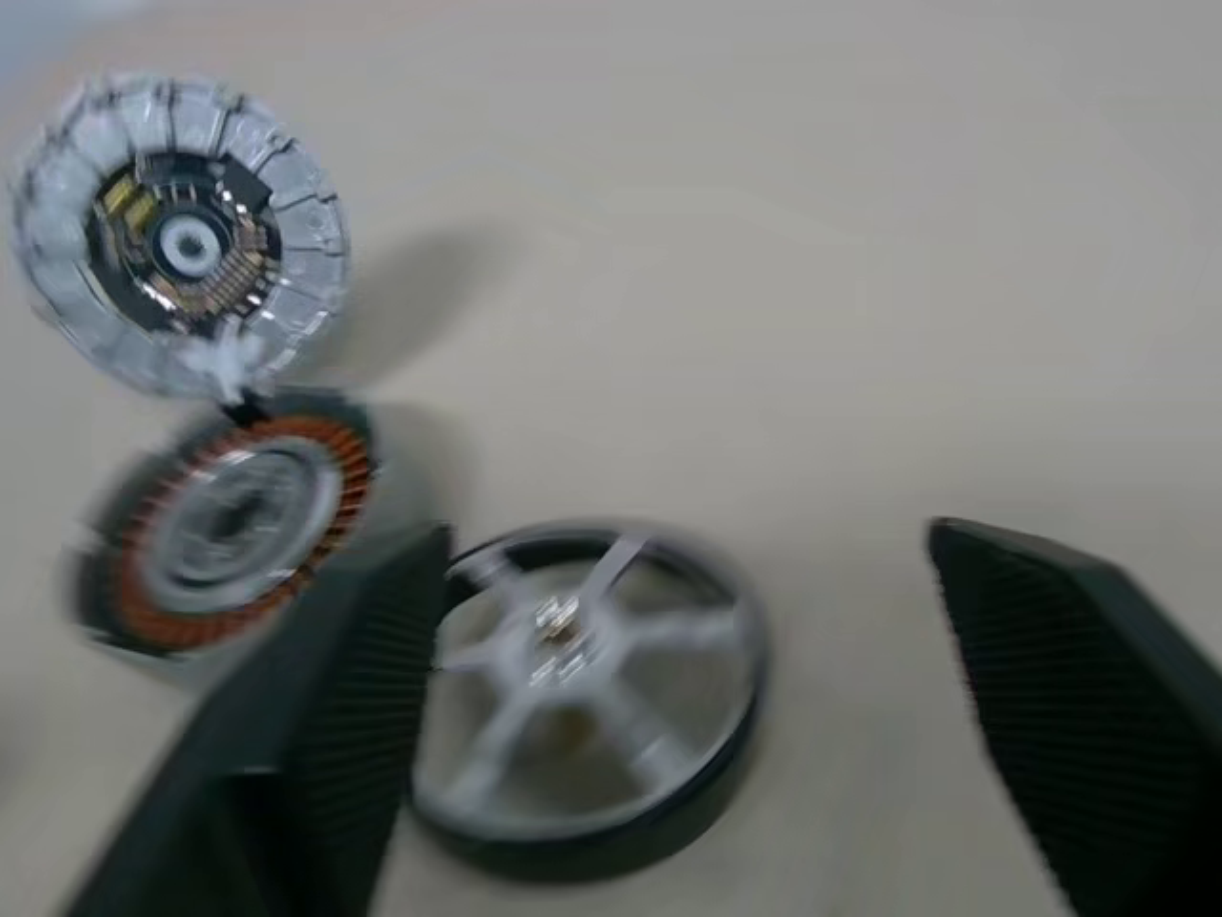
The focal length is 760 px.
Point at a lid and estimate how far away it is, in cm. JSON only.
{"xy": [180, 237], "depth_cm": 22.1}
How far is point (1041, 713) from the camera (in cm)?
7.7
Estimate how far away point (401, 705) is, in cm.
8.1
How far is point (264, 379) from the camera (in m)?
0.228
